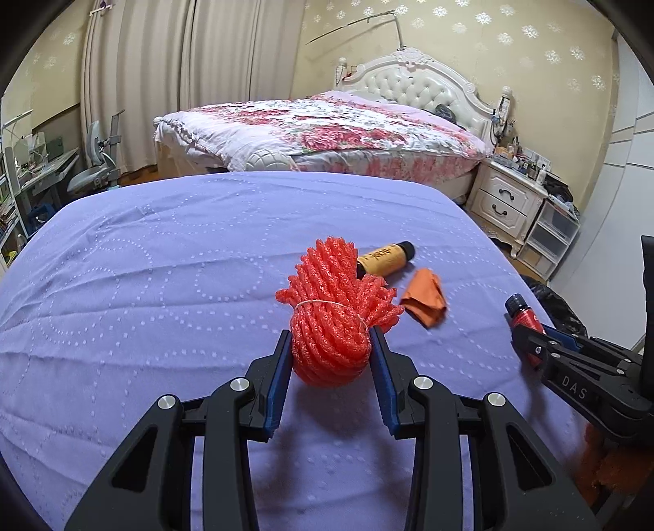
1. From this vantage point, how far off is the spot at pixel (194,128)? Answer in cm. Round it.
69 cm
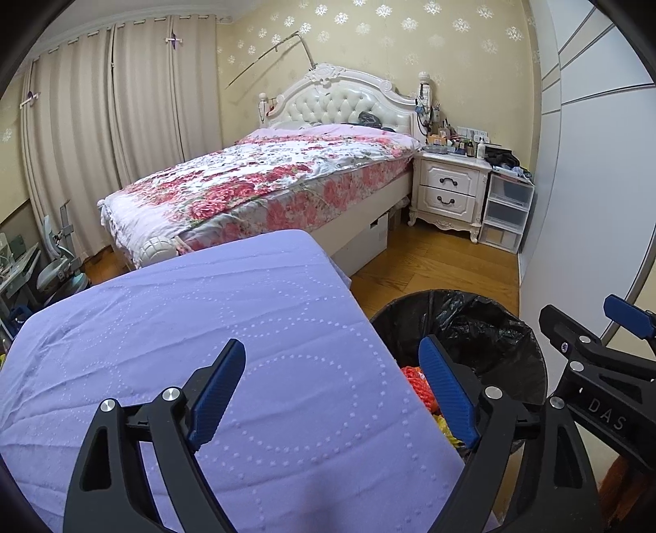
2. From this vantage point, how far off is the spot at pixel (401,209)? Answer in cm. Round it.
170 cm
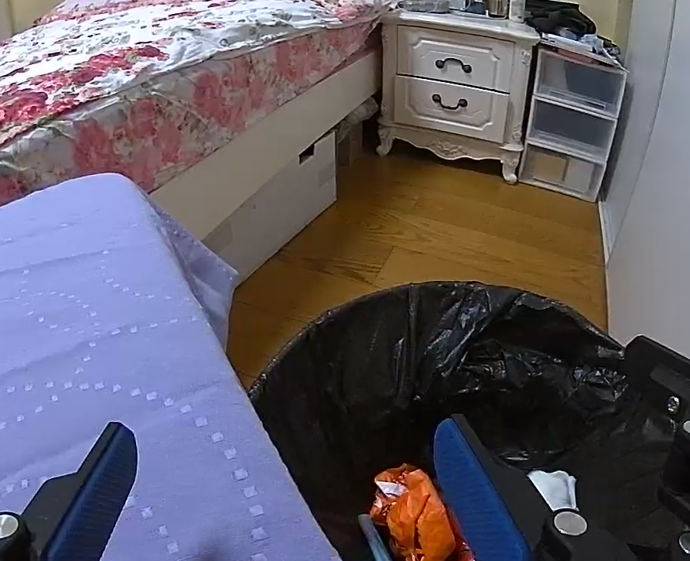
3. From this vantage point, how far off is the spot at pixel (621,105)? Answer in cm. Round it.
141 cm
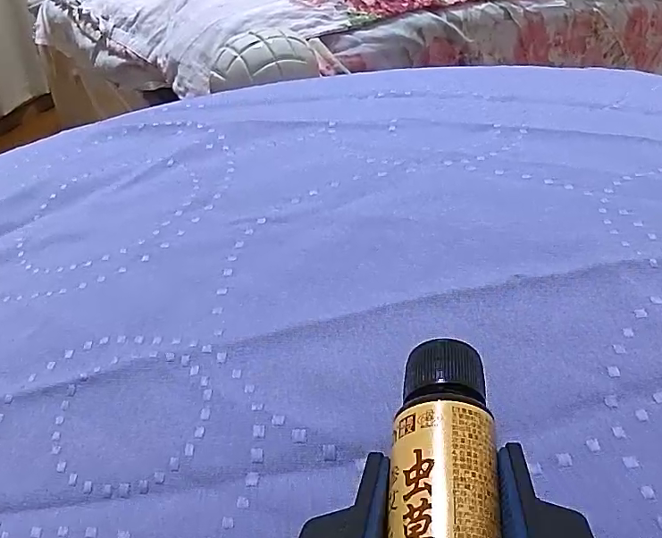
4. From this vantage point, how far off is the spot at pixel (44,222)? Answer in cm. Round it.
26 cm
